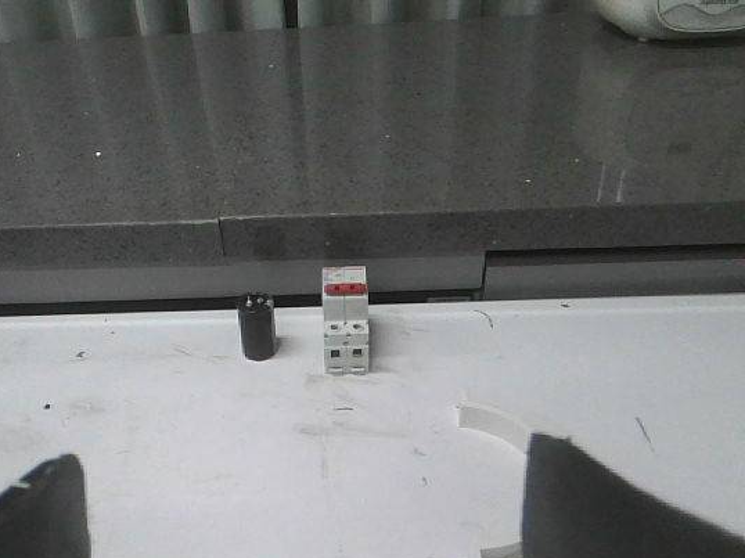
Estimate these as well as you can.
**Question:** aligned with the breaker within 5 cm? Reply YES or NO.
**Answer:** NO

**Question:** how far away is the breaker from the camera in this shot
Give it in cm.
**Answer:** 52 cm

